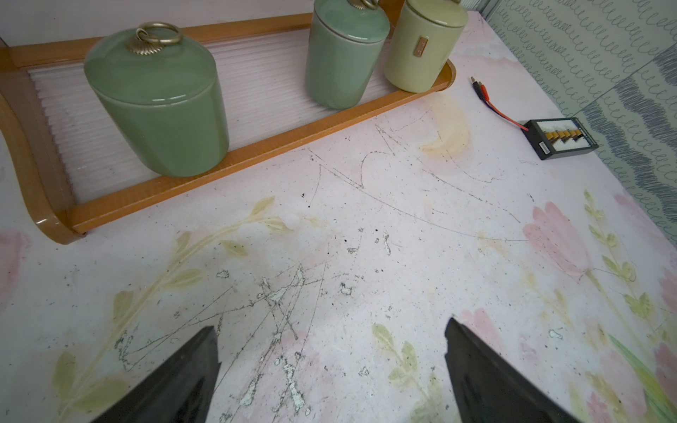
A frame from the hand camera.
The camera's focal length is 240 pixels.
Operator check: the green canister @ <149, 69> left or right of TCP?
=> left
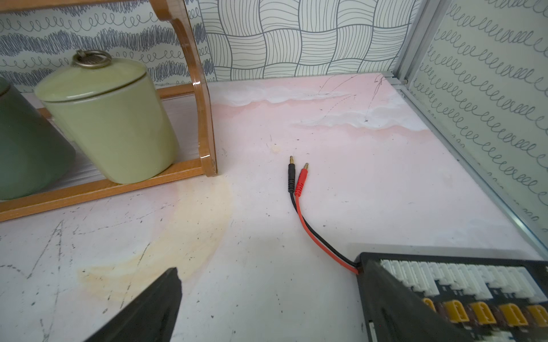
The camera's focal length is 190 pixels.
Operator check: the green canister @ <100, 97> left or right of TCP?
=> left
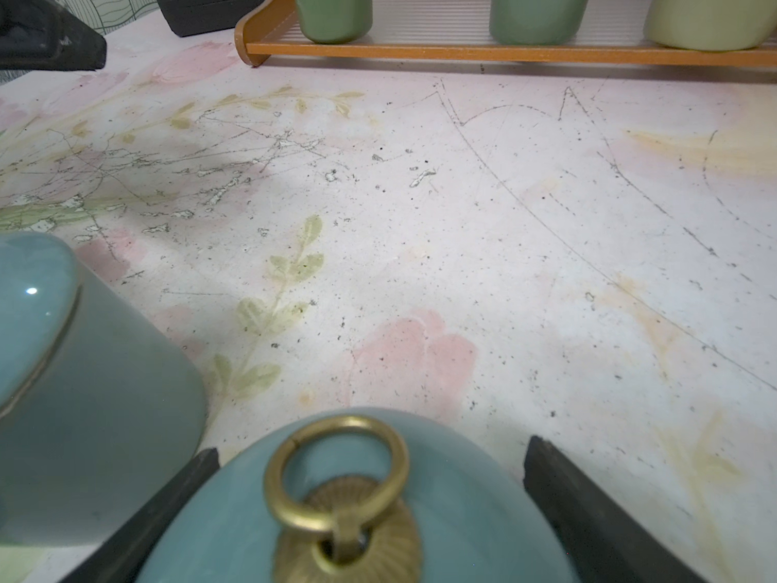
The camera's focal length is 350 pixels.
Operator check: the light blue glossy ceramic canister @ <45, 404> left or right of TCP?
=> left
